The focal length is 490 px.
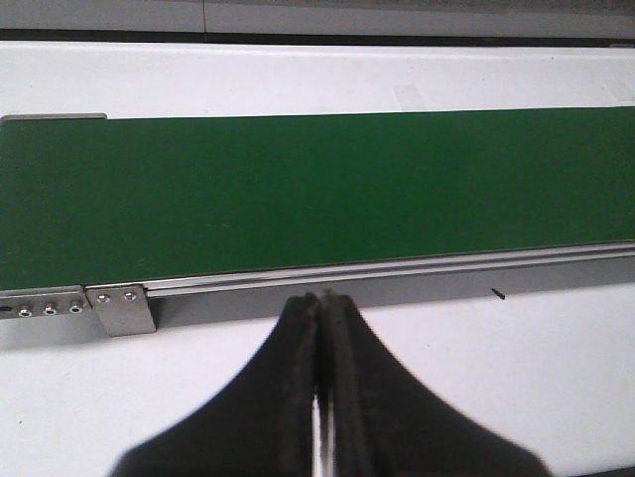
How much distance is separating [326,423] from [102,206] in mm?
289

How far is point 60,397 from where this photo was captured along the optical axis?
32.7 cm

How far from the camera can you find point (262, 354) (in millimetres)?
89

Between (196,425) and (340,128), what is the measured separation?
36.3 cm

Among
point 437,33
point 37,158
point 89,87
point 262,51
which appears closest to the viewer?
point 37,158

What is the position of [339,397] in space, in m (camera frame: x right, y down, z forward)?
(0.003, 0.029, 0.080)

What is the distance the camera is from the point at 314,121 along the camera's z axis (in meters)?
0.415

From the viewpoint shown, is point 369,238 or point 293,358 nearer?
point 293,358

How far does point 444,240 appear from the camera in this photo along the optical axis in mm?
354

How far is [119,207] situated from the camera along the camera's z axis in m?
0.340

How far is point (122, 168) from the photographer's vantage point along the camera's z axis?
361 millimetres

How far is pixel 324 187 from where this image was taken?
37.2 cm

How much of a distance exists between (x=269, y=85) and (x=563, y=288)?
0.359 metres

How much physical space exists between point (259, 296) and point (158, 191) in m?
0.113

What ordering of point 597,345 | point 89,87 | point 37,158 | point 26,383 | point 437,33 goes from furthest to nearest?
point 437,33, point 89,87, point 597,345, point 37,158, point 26,383

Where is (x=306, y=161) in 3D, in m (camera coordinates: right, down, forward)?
(-0.010, -0.044, 0.386)

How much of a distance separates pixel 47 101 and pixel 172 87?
121 mm

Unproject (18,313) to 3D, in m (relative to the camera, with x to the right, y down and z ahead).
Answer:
(-0.185, 0.060, 0.303)

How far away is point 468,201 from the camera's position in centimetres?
38.0

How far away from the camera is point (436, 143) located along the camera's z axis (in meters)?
0.415

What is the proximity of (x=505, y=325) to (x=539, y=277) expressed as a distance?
0.064 m

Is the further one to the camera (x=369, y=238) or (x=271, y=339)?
(x=369, y=238)
